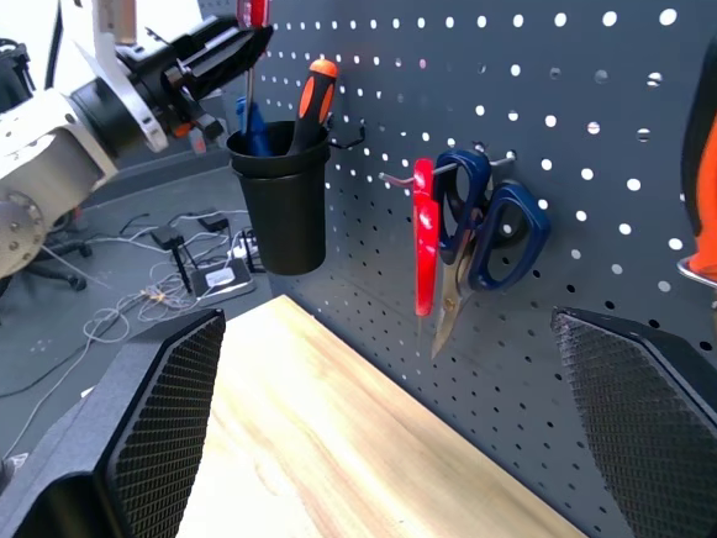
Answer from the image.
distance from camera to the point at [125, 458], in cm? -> 6.0 cm
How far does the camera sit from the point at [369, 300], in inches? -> 20.9 in
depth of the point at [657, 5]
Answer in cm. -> 20.4 cm
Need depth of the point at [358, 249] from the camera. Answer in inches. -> 19.7 in
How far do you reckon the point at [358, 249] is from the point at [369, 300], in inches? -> 2.5 in
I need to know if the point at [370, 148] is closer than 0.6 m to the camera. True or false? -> true
